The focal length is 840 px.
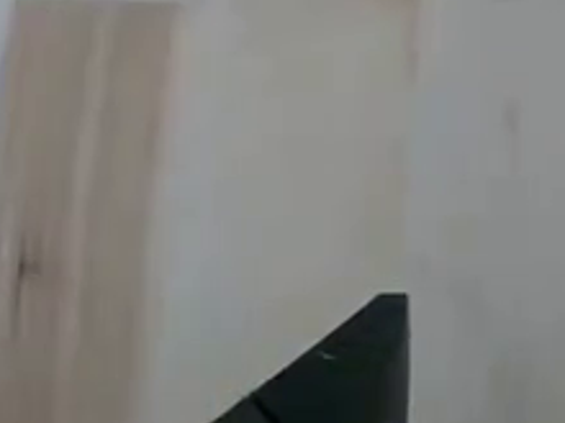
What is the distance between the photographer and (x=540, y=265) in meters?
0.158

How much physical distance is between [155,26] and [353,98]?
0.153 ft

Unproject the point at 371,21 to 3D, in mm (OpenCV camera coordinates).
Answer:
(19, -40, 176)

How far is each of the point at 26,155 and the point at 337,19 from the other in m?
0.072

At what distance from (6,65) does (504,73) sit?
108 mm

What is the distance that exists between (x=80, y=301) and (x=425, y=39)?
0.290 feet

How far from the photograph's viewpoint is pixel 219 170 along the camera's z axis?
0.585 feet

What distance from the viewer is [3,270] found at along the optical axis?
0.610 feet

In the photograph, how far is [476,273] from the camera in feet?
0.528

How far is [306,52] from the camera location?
178 mm

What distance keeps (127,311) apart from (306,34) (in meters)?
0.068

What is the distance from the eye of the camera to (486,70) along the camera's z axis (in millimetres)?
168

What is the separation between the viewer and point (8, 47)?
0.641 feet

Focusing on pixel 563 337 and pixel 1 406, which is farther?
pixel 1 406

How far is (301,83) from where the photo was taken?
6.97 inches

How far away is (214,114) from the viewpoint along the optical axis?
18.1cm

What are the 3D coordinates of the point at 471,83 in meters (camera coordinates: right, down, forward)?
(0.039, -0.026, 0.168)

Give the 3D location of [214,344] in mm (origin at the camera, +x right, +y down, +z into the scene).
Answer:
(-12, 26, 172)

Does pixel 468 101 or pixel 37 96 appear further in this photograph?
pixel 37 96

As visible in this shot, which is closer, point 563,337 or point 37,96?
point 563,337

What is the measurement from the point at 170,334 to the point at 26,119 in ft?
0.187
